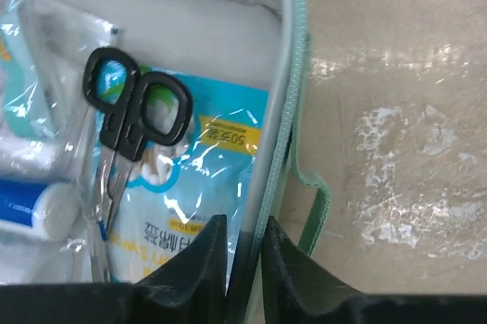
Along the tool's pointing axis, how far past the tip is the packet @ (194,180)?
3.0 cm
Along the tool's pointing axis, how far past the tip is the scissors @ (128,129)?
4.8 cm
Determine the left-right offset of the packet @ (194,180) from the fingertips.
left by 2.4 cm
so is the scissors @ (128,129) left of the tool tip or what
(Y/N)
Y
